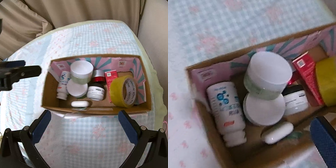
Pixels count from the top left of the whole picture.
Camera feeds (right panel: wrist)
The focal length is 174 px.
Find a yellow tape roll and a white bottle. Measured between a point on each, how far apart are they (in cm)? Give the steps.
Yellow tape roll: pixel (331, 82), depth ≈ 27.2 cm
White bottle: pixel (226, 112), depth ≈ 26.4 cm
Gap across the image ≈ 18.5 cm
Depth gap = 27.2 − 26.4 = 0.8 cm
Distance = √(gap across the image² + depth gap²) = √(18.5² + 0.8²) = 18.5 cm
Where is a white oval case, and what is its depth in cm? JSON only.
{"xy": [279, 133], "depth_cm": 27.2}
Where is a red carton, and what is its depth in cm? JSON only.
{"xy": [307, 75], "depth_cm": 31.1}
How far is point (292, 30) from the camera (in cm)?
38.8
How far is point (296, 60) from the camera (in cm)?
32.0
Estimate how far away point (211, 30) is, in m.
0.362
